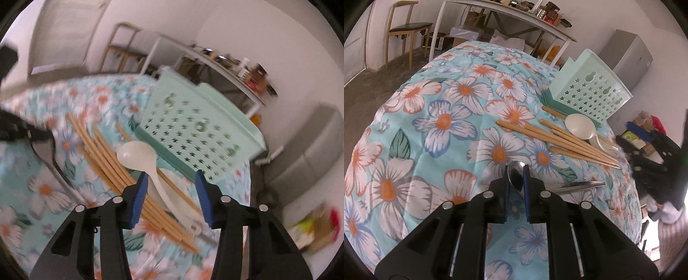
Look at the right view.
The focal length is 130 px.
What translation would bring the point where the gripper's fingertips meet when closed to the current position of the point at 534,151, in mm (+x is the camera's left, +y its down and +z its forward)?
(-21, -18, 21)

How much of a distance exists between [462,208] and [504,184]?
1.29 inches

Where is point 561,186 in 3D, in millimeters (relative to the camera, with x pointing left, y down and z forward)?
(-49, 55, 135)

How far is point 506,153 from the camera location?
0.13m

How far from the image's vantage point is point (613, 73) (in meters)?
0.18

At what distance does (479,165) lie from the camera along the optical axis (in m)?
0.11

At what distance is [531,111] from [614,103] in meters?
0.21

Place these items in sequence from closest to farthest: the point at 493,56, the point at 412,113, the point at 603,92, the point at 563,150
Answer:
the point at 412,113
the point at 563,150
the point at 603,92
the point at 493,56

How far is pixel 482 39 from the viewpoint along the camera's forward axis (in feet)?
3.61

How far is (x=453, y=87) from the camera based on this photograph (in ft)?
0.46

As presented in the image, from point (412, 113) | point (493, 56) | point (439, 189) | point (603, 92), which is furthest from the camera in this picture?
point (493, 56)

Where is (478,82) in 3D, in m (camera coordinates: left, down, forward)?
(0.053, -0.077, 0.170)

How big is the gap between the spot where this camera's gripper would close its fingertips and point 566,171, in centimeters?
6.8

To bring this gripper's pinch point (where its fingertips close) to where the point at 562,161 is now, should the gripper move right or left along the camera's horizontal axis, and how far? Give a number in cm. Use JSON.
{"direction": "right", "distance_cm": 5.9}

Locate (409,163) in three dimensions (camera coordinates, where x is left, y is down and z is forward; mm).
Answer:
(86, 21, 79)

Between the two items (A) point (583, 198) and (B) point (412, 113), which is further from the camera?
(A) point (583, 198)

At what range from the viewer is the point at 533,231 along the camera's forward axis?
3.65 inches

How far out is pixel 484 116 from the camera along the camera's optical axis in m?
0.15

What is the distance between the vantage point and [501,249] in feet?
0.24

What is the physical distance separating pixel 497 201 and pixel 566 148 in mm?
144

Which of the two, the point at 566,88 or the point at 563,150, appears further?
the point at 566,88

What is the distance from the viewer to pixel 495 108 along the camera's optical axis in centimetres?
16.3

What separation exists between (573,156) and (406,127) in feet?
0.70

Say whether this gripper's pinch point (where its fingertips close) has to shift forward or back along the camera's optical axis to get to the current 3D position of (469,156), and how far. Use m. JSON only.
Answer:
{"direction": "back", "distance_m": 0.021}

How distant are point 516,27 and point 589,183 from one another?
2.15m

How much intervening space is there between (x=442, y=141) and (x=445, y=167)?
0.082 ft

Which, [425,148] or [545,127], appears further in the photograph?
[545,127]
